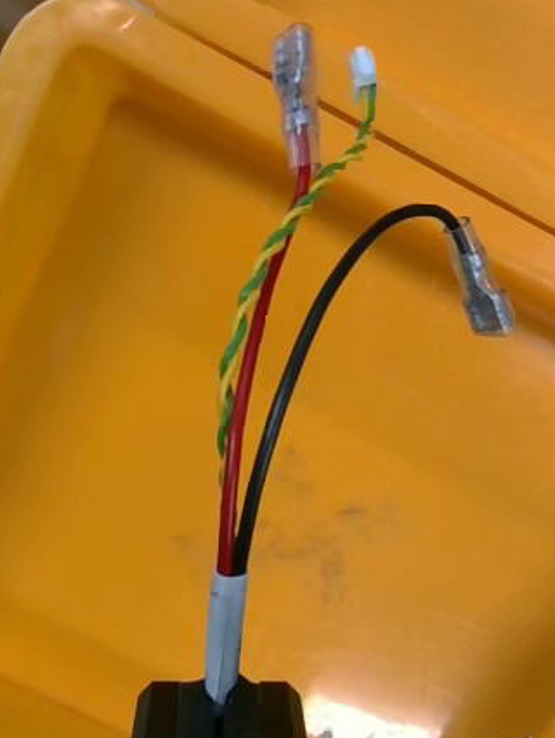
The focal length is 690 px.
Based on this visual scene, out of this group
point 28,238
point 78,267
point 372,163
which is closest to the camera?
point 372,163

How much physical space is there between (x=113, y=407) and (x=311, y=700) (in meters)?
0.169

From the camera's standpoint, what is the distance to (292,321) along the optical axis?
279mm

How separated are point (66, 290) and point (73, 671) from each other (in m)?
0.182

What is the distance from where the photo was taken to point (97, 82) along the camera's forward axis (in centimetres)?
22.7

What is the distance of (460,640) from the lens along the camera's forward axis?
0.318m

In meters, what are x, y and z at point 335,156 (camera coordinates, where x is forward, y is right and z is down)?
(0.202, 0.017, -0.062)

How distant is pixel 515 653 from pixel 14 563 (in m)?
0.233

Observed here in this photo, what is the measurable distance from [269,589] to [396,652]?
67 mm

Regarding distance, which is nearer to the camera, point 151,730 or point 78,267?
point 151,730

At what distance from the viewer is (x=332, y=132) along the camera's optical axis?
0.658 ft

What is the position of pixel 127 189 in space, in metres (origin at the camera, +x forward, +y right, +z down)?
(0.264, -0.059, -0.070)

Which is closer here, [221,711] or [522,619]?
[221,711]

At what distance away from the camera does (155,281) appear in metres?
0.273

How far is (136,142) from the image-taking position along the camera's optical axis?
0.853 ft

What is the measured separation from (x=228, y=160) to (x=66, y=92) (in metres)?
0.071

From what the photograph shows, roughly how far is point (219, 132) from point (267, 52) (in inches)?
1.66

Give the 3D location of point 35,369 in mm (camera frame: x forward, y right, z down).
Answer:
(281, -102, 0)

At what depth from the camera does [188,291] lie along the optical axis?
27.5cm

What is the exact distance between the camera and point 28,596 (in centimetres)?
30.7

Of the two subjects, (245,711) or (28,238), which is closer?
(245,711)

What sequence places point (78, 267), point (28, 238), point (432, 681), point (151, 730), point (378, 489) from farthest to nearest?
1. point (432, 681)
2. point (378, 489)
3. point (78, 267)
4. point (28, 238)
5. point (151, 730)

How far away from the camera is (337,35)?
253mm
